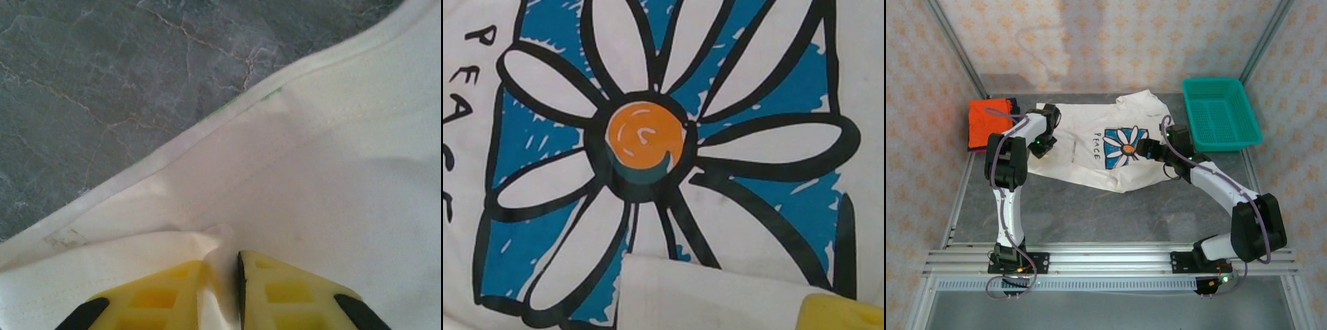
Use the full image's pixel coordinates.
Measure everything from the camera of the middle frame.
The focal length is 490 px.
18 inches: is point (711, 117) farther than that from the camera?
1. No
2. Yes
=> 1
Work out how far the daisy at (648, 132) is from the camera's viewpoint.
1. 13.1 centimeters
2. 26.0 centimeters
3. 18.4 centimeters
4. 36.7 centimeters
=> 2
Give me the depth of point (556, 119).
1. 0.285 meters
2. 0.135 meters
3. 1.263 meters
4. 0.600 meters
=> 1
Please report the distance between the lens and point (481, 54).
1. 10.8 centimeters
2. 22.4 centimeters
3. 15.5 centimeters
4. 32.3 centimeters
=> 4
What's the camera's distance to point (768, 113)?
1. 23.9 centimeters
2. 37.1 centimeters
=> 1
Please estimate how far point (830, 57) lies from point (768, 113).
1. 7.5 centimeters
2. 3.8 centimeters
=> 2
